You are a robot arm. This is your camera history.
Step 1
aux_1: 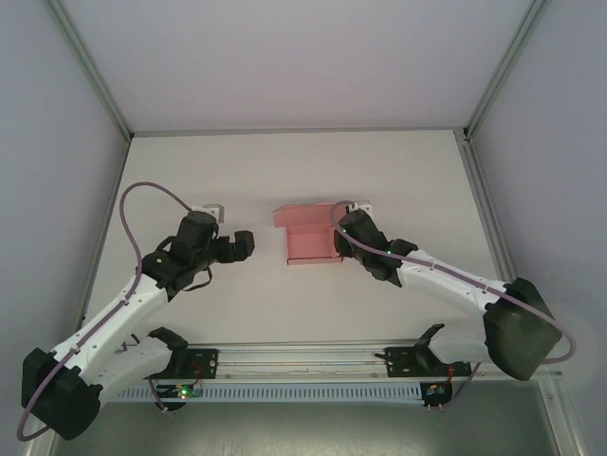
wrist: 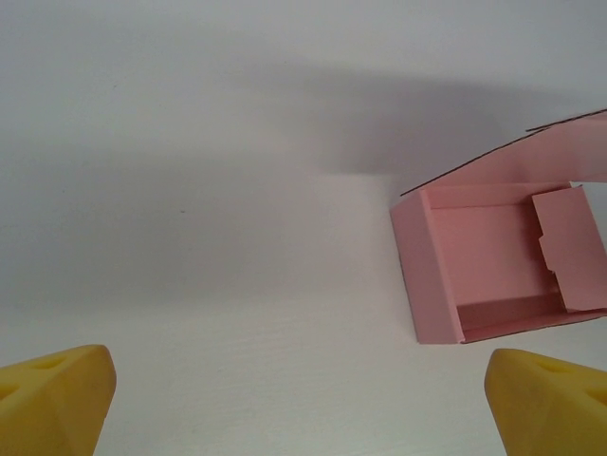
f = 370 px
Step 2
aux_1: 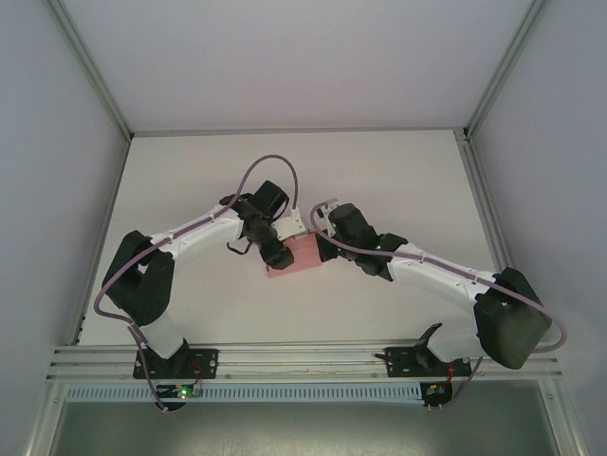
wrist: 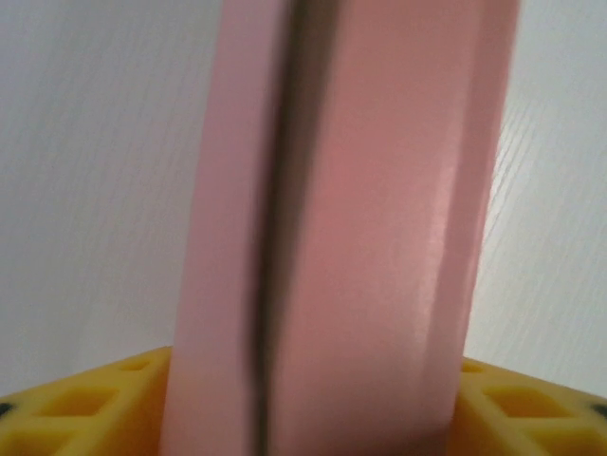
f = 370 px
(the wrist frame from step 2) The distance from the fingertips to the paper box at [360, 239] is 4.4 cm.
